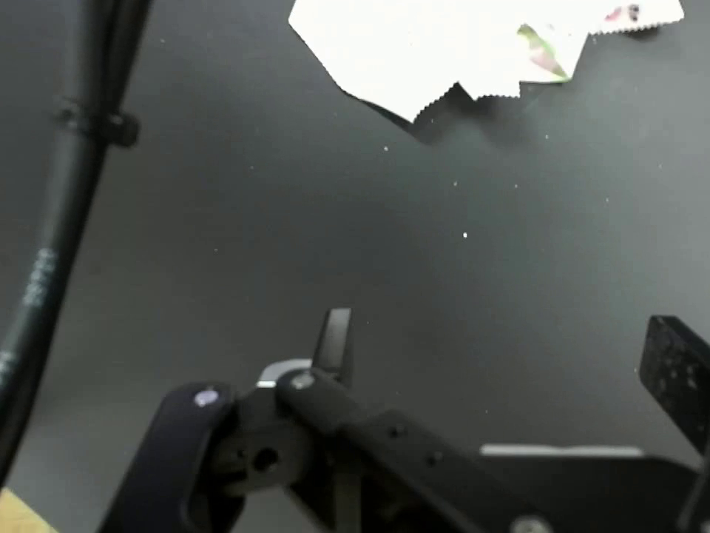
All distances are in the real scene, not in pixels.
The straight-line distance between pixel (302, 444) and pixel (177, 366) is 272 mm.
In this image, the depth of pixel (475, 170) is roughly 311 mm.
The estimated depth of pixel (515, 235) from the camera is 310 mm.
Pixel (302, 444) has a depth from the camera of 112 mm.
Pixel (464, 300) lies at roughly 320 mm from the camera.
